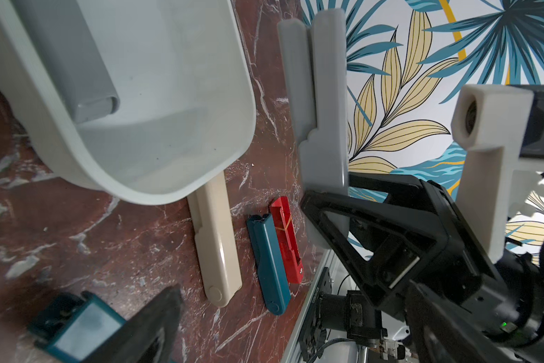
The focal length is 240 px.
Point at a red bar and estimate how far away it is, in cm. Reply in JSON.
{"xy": [279, 208], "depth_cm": 37.0}
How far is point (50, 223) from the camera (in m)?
0.143
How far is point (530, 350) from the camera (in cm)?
14.1
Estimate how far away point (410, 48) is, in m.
0.610
